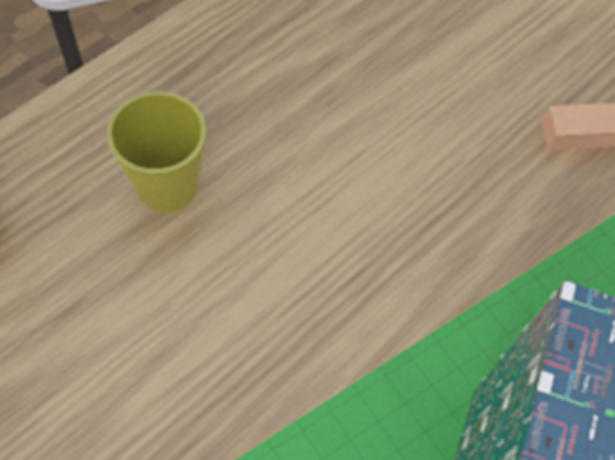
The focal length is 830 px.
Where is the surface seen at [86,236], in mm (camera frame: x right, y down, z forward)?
(-177, 5, 668)

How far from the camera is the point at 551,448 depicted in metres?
0.399

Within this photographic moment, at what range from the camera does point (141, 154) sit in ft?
2.224

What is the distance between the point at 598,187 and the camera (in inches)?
28.16

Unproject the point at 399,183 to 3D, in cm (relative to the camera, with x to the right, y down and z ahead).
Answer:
(7.8, -3.9, 70.6)

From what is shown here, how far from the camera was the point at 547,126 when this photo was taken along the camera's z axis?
2.389ft

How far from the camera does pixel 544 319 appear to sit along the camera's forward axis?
458mm

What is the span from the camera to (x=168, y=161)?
699 mm

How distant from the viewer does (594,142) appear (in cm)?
72.5

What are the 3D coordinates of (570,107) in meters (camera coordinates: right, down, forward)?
(0.229, -0.107, 0.723)

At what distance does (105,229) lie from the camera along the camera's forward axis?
2.204 feet

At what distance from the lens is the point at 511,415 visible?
0.455m
